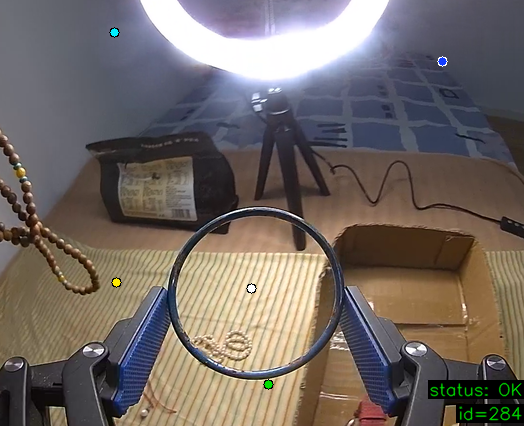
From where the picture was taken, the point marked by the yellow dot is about 15.0 inches away.
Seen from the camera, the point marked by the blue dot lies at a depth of 46.2 inches.
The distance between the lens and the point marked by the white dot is 13.6 inches.
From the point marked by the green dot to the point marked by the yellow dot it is 10.1 inches.
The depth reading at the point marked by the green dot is 10.1 inches.
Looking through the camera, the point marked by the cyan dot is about 25.7 inches away.
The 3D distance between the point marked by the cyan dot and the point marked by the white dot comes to 31.1 inches.
